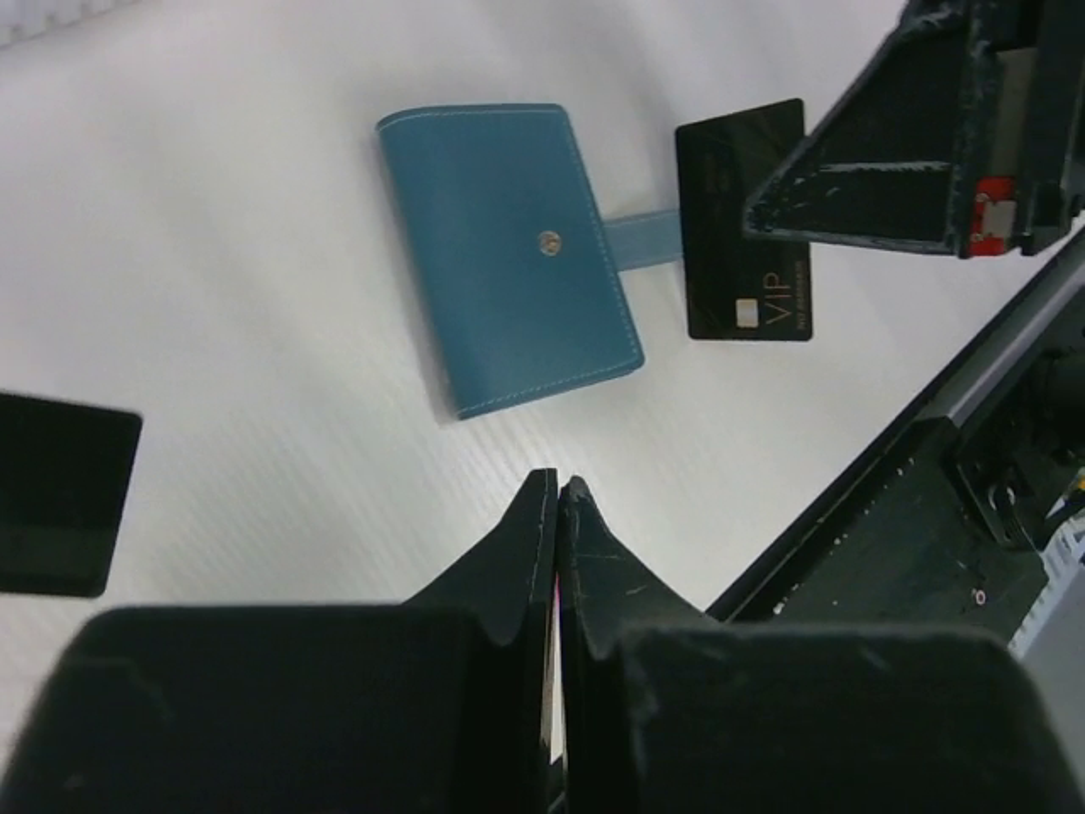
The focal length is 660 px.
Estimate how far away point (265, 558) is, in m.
0.204
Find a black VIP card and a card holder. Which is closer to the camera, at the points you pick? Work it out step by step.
Black VIP card: pixel (748, 284), depth ≈ 25.7 cm
Card holder: pixel (502, 224), depth ≈ 22.9 cm
Comparison: 22.9 < 25.7
Closer: card holder
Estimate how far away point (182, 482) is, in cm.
19.6
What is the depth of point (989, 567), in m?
0.341
